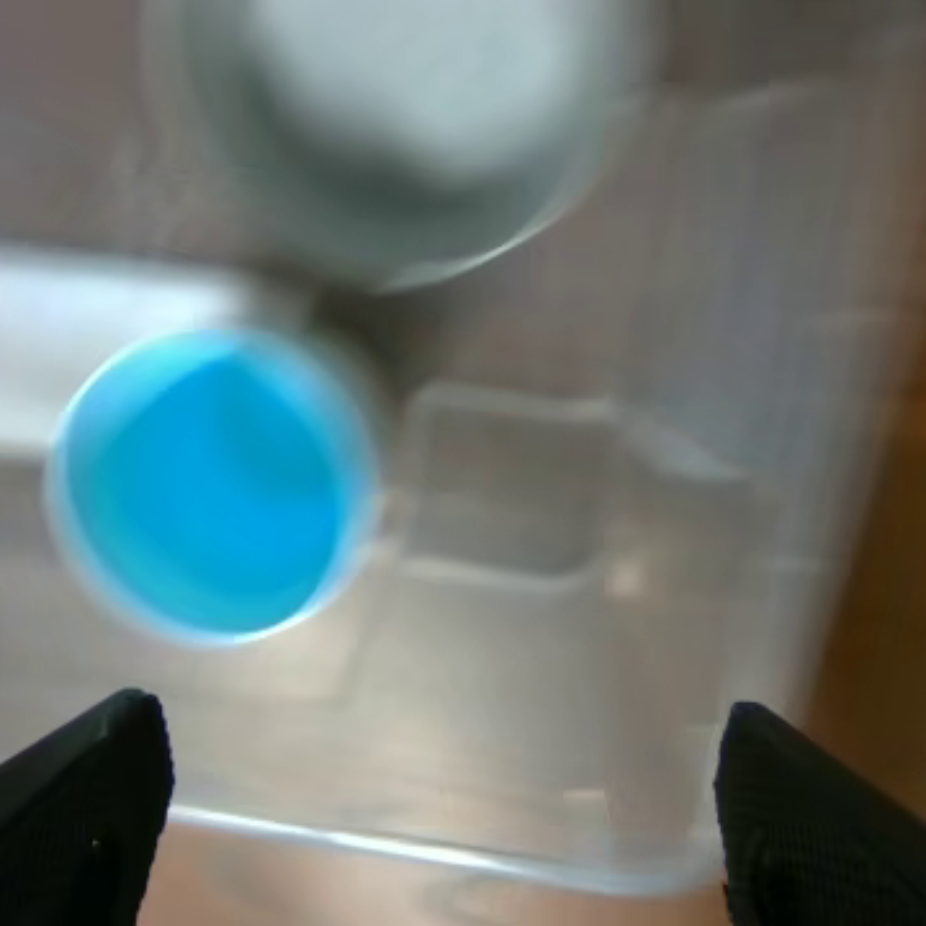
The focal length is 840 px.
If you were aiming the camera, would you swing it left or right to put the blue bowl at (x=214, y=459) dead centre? left
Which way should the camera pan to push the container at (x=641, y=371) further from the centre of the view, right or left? left
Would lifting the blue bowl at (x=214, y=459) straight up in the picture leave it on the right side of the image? no
